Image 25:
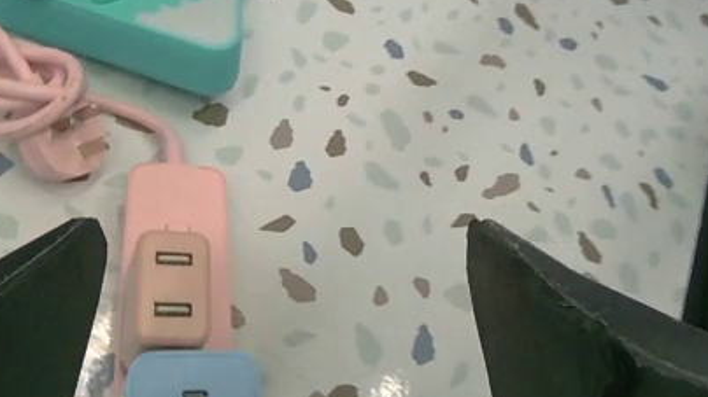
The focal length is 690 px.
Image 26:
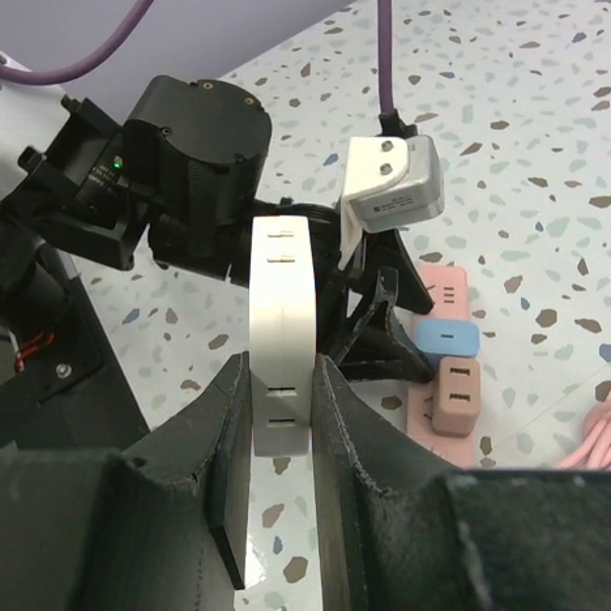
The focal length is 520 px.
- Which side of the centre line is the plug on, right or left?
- right
